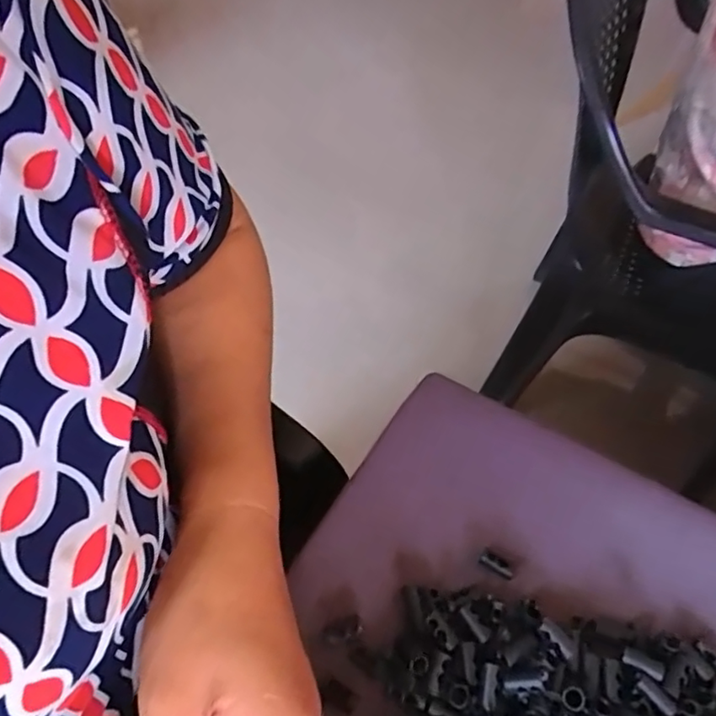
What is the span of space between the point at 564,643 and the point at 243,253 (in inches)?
10.35

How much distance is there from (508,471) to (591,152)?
0.40m

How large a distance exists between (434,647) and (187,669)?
118mm

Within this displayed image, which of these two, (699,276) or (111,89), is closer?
(111,89)

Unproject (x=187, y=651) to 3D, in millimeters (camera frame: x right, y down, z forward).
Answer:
(-60, 103, 205)

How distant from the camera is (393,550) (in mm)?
308

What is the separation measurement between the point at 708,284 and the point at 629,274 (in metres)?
0.09

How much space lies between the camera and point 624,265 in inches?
27.29

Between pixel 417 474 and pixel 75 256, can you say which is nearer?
pixel 75 256

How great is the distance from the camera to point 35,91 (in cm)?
18.1

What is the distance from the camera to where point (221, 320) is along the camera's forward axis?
31.3 centimetres

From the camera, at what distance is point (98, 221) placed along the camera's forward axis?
0.20 metres

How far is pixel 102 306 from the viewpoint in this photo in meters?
0.20

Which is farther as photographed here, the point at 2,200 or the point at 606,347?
the point at 606,347

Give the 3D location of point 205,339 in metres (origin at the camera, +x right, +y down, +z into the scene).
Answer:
(-0.079, -0.010, 0.302)

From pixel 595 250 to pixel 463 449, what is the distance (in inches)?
19.04

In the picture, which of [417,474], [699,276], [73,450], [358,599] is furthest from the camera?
[699,276]

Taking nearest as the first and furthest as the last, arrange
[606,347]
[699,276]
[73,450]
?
[73,450], [699,276], [606,347]

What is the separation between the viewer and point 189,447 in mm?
269

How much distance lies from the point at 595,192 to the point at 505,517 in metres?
0.46

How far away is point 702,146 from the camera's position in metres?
0.58

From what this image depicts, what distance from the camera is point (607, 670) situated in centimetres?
25.7

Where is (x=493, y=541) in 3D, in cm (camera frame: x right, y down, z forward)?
(7.2, 9.7, 30.5)
